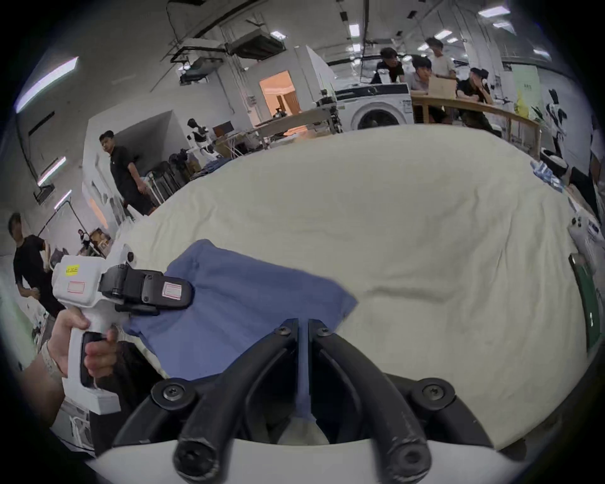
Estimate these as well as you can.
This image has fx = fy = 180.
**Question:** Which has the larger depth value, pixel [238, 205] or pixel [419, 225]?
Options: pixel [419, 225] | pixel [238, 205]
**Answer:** pixel [238, 205]

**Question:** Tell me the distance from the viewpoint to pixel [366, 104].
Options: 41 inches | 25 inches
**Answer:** 41 inches

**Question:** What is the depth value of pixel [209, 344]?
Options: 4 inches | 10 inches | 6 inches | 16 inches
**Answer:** 6 inches

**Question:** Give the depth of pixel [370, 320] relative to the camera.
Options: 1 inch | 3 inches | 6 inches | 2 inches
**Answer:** 6 inches

